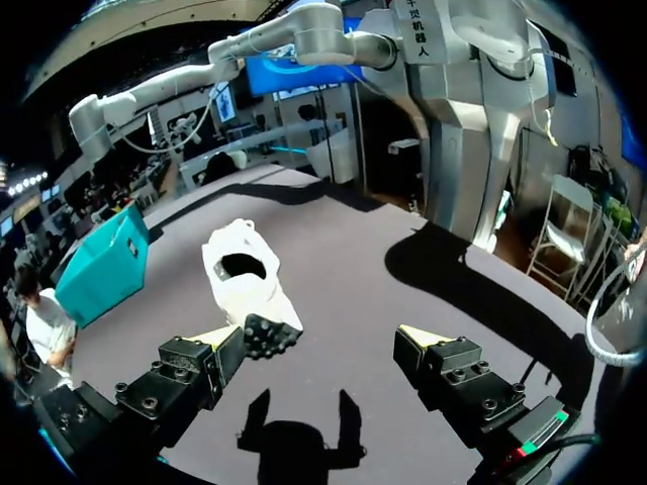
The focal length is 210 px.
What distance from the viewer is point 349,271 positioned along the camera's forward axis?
359mm

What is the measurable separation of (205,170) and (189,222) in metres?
1.15

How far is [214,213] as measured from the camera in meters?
0.64

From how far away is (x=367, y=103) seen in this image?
1567 millimetres

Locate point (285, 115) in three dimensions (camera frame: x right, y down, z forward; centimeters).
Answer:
(-82.7, -304.1, 422.0)

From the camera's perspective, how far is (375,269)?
35.4 centimetres

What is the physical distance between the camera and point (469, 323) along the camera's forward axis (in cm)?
23.8

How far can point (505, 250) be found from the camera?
1259 millimetres

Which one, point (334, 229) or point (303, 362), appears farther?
point (334, 229)

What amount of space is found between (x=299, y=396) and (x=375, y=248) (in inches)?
11.36

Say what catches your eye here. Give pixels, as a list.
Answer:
- sneaker (244, 274)

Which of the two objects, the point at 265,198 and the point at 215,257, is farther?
the point at 265,198

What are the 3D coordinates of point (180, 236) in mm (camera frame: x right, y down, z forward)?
(-434, -33, 556)

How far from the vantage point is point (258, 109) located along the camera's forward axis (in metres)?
4.54

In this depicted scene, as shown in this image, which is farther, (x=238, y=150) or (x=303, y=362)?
(x=238, y=150)

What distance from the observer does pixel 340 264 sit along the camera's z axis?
1.234ft

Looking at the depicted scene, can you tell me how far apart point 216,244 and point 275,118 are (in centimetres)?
550.7

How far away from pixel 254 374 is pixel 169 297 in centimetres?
27.0
